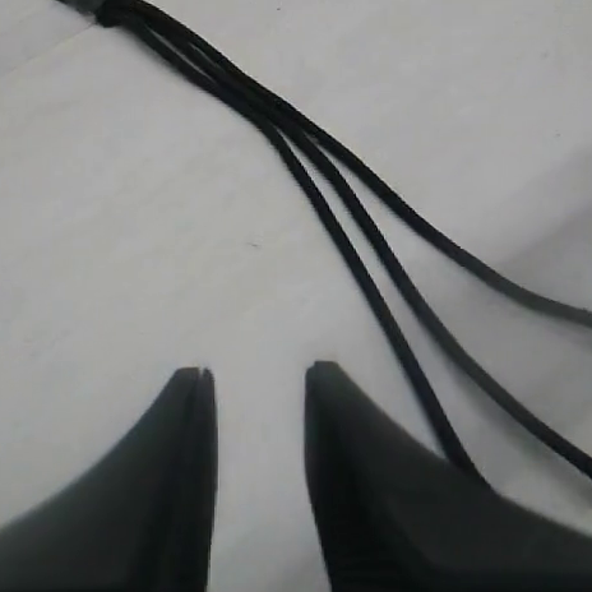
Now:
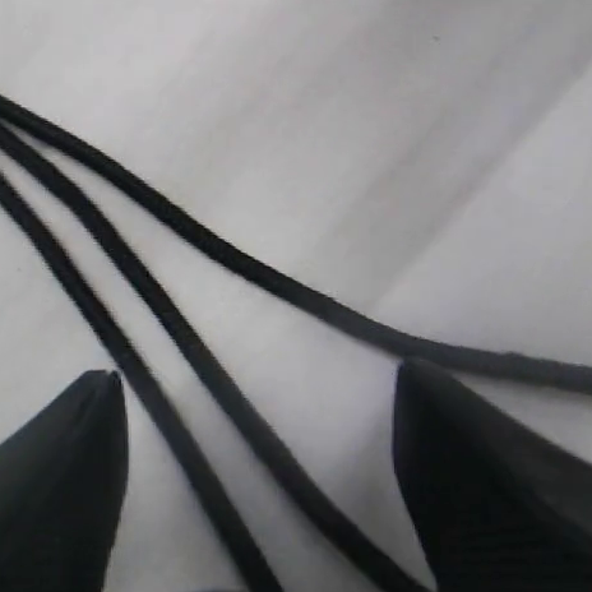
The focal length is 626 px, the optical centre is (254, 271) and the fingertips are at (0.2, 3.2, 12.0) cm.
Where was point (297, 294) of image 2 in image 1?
[467, 260]
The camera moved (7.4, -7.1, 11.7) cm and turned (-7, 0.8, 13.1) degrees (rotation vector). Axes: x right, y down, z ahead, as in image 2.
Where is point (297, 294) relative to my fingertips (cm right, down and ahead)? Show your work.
Same point in image 1: (467, 260)
Lens distortion: small
With the camera's turn undone = (467, 260) rotated by (7, -0.8, -13.1) degrees = (443, 136)
Parallax in y = 136 - 294 = -158 px
Pixels from centre = 136 - 271 = -135 px
Depth = (focal length · move down - pixels from centre · move ahead) / parallax = (626 · (-7.1) - (-135) · 11.7) / (-158) = (-4444.6 - (-1579.5)) / (-158) = -2865.1 / (-158) = 18.1 cm
Right of the camera = (x - centre x) · depth / focal length = (297 - 254) · 18.1 / 626 = 1.2 cm
Down from the camera = (y - centre y) · depth / focal length = (294 - 271) · 18.1 / 626 = 0.7 cm
Offset = (right, down, depth) - fingertips = (1.2, 0.7, 18.1) - (0.2, 3.2, 12.0) = (1.0, -2.5, 6.1) cm
Between the fingers? no
